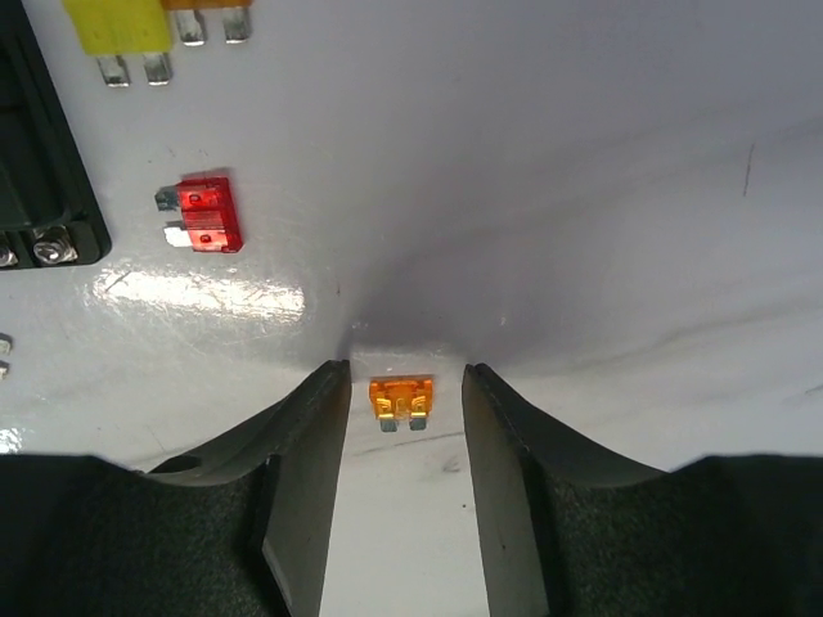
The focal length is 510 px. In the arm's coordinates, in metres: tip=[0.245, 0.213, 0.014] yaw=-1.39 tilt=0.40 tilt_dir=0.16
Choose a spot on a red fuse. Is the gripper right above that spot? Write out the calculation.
Red fuse: pixel (210, 230)
Spot straight below the gripper: (396, 366)
Error right in the image ≈ -0.045 m
Error up in the image ≈ 0.045 m
Image right, in the arm's axes = (cos(yaw), sin(yaw)) = (cos(-1.39), sin(-1.39)) = (0.180, -0.984)
Image up, in the arm's axes = (-sin(yaw), cos(yaw)) = (0.984, 0.180)
Move = error right × image right + error up × image up = -0.045 × (0.180, -0.984) + 0.045 × (0.984, 0.180) = (0.036, 0.052) m
Target = tip + move = (0.245, 0.213) + (0.036, 0.052) = (0.281, 0.265) m
Distance to move = √(0.036² + 0.052²) = 0.063 m
Lined up (within 0.02 m)? 0.063 ≥ 0.02, so no
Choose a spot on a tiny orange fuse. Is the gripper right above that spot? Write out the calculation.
Tiny orange fuse: pixel (399, 397)
Spot straight below the gripper: (396, 366)
Error right in the image ≈ 0.000 m
Error up in the image ≈ -0.009 m
Image right, in the arm's axes = (cos(yaw), sin(yaw)) = (cos(-1.39), sin(-1.39)) = (0.180, -0.984)
Image up, in the arm's axes = (-sin(yaw), cos(yaw)) = (0.984, 0.180)
Move = error right × image right + error up × image up = 0.000 × (0.180, -0.984) + (-0.009) × (0.984, 0.180) = (-0.009, -0.002) m
Target = tip + move = (0.245, 0.213) + (-0.009, -0.002) = (0.236, 0.211) m
Distance to move = √((-0.009)² + (-0.002)²) = 0.009 m
Lined up (within 0.02 m)? 0.009 < 0.02, so yes
